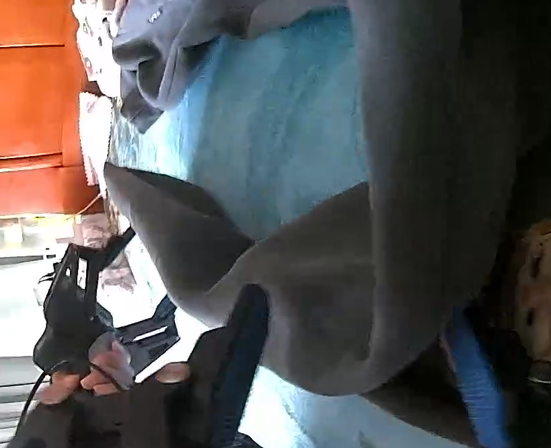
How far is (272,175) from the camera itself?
216 mm

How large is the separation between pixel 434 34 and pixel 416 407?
11.7 cm

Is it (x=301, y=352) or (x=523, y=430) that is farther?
(x=301, y=352)

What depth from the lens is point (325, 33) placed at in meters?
0.166

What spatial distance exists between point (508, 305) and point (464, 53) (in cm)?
6.1

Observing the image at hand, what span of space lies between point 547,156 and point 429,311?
0.048m

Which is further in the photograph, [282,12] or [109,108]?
[109,108]

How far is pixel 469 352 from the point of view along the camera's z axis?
8.5 centimetres

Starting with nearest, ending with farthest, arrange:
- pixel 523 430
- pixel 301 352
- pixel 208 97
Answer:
pixel 523 430, pixel 301 352, pixel 208 97

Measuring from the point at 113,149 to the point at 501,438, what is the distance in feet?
2.572

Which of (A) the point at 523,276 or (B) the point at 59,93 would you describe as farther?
(B) the point at 59,93

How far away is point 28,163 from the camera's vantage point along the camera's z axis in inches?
32.81

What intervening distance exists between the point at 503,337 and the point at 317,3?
156 mm

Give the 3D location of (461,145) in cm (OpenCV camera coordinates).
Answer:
(3.7, -1.6, 7.6)

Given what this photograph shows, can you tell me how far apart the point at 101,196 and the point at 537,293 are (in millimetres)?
927

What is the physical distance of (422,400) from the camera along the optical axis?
125 millimetres

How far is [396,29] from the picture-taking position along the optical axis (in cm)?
7.2

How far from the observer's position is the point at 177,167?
0.370 meters

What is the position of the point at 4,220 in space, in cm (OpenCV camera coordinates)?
(-67.7, 1.2, 86.2)

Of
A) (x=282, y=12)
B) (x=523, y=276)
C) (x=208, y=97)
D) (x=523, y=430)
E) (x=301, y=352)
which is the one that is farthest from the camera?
(x=208, y=97)

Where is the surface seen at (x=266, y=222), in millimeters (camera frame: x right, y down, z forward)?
(-5, -1, 228)

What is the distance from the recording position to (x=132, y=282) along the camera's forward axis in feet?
2.239

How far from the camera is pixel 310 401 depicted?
0.739ft
